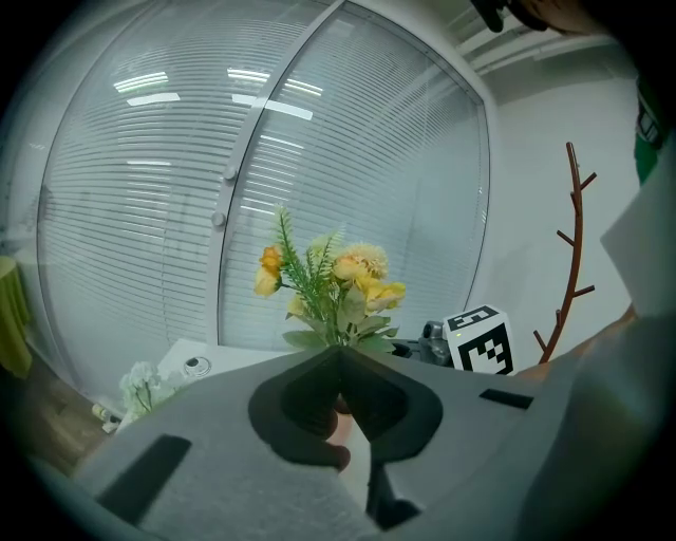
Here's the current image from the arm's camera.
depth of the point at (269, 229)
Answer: 36.7 cm.
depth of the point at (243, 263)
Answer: 36.0 cm.
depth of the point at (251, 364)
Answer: 34.7 cm.
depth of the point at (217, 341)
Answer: 35.0 cm.
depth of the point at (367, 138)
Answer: 39.5 cm.
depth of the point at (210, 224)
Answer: 30.6 cm.
